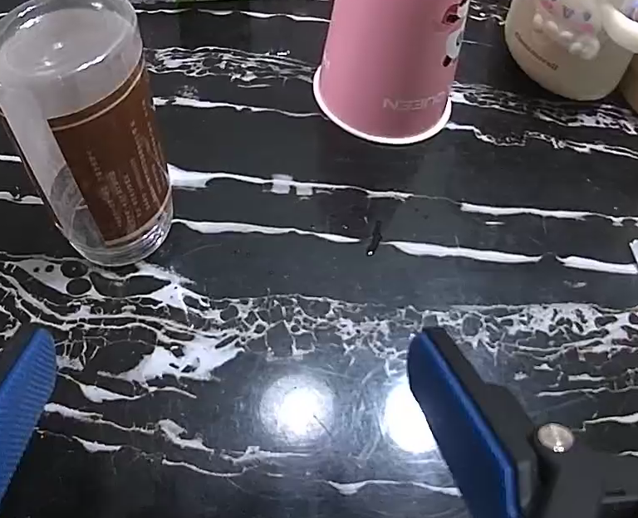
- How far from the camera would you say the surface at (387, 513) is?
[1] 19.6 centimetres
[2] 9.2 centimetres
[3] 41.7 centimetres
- [1] 19.6 centimetres
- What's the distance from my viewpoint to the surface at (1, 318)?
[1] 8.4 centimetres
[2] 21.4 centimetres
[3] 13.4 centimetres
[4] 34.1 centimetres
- [2] 21.4 centimetres
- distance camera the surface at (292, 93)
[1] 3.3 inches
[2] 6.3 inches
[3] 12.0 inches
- [3] 12.0 inches
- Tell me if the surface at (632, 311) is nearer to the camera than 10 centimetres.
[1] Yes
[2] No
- [2] No
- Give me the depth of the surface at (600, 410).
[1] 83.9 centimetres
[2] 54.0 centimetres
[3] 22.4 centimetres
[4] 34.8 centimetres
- [3] 22.4 centimetres
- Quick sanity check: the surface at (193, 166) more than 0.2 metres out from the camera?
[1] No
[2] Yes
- [2] Yes
